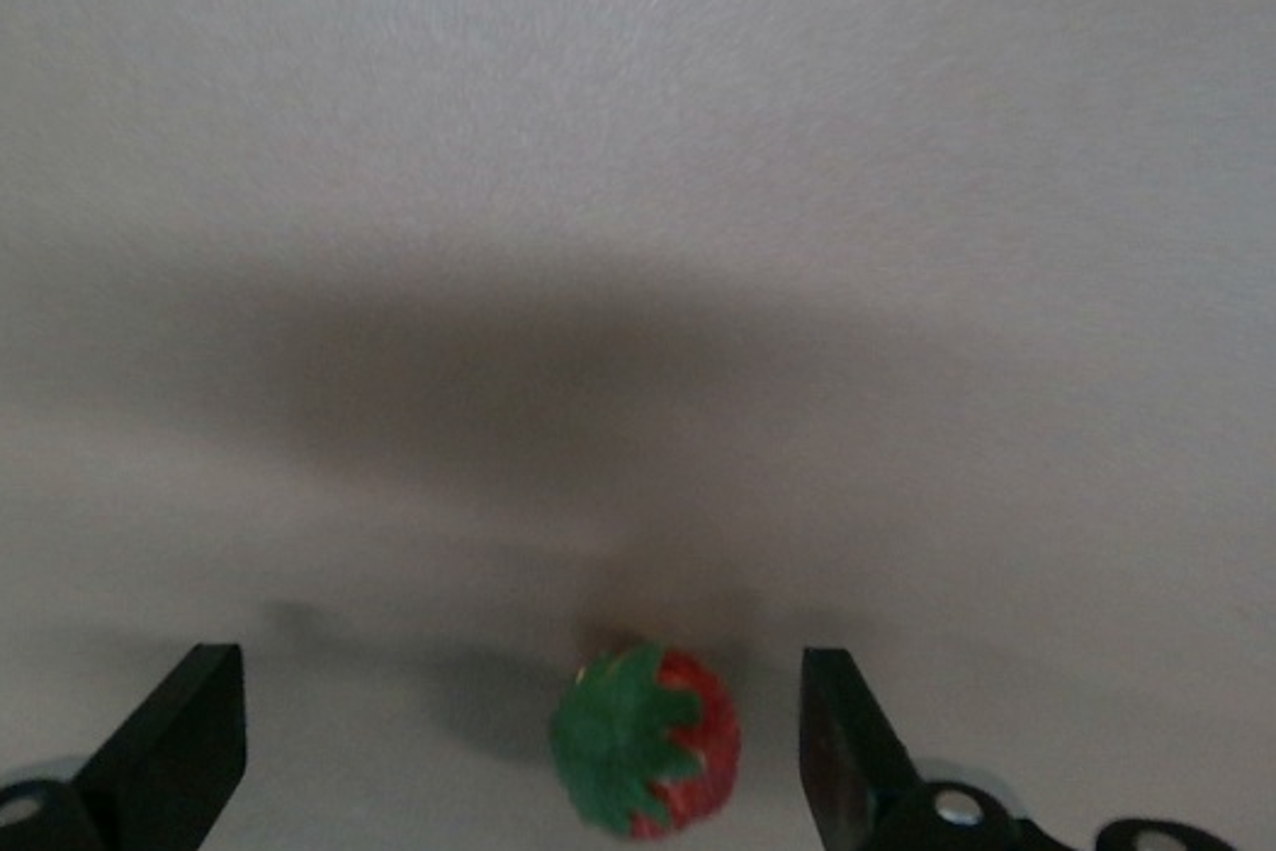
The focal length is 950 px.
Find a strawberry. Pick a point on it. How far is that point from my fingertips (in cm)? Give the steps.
Where the fingertips would meet: pixel (524, 668), depth ≈ 16.4 cm
Strawberry: pixel (642, 728), depth ≈ 14.8 cm
Forward = object depth - fingertip depth = 14.8 - 16.4 = -1.6 cm
Right of the fingertips ≈ 2.0 cm
Down from the fingertips ≈ 0.4 cm
Straight-line distance = √(forward² + right² + down²) = √((-1.6)² + 2.0² + 0.4²) = 2.6 cm
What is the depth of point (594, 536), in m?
0.166
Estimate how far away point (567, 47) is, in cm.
15.3
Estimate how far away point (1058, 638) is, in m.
0.173
